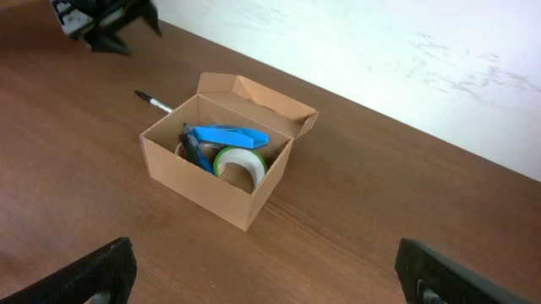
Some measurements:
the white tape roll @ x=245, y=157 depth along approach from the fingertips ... 341 millimetres
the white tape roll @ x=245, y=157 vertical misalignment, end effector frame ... down 129 millimetres
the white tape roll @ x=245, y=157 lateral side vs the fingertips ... left
